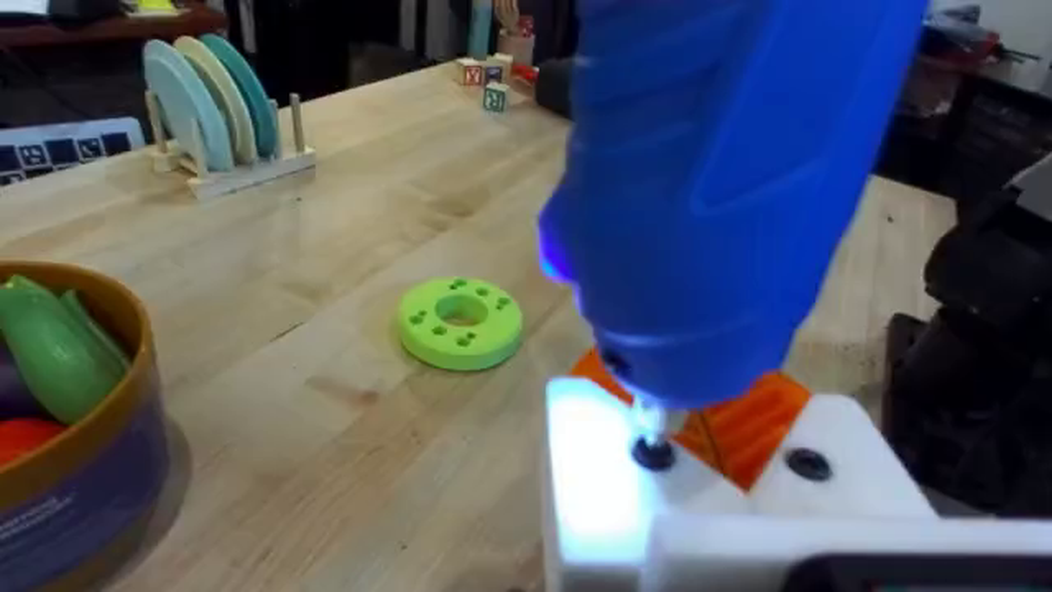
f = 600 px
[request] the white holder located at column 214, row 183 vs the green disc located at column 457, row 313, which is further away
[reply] The white holder
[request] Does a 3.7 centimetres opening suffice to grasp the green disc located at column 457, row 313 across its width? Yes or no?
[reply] No
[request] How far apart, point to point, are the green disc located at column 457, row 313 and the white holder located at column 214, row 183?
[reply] 10.7 inches
